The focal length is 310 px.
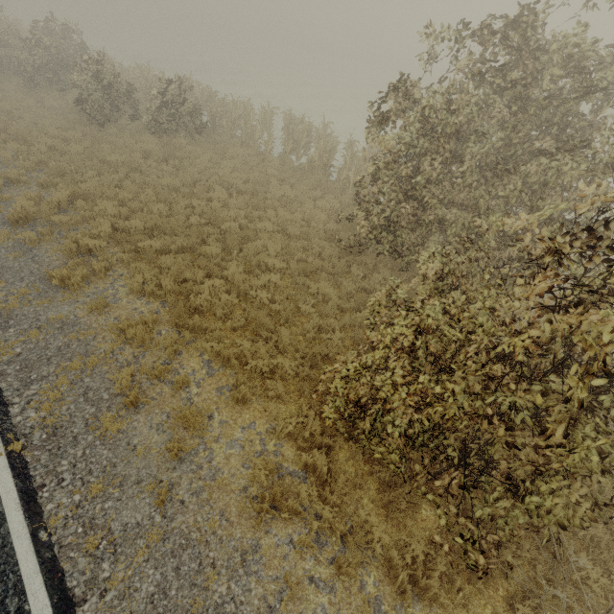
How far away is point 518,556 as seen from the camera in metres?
5.14

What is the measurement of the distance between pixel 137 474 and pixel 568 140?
10264mm

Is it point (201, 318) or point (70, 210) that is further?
point (70, 210)

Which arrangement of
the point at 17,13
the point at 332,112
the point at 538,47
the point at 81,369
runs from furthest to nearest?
the point at 17,13, the point at 332,112, the point at 538,47, the point at 81,369

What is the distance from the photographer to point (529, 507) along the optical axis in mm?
3295

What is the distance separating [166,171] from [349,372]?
13.4 meters

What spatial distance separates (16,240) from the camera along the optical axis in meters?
8.73

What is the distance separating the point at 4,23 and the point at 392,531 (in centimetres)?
3398

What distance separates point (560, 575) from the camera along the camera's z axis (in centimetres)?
474

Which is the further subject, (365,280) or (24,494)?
(365,280)

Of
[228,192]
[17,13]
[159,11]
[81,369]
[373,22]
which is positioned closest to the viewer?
[81,369]

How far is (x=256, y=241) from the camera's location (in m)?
10.4

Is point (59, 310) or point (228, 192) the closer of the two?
point (59, 310)

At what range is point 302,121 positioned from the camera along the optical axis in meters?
17.7

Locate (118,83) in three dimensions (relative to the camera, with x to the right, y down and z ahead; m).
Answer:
(-9.35, -11.06, 15.23)

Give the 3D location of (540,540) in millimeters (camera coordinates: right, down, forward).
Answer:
(3921, 3921, 5152)

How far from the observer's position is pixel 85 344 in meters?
6.64

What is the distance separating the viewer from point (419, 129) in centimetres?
693

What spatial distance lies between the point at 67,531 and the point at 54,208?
9.79 m

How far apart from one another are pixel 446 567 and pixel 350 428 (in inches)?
97.2
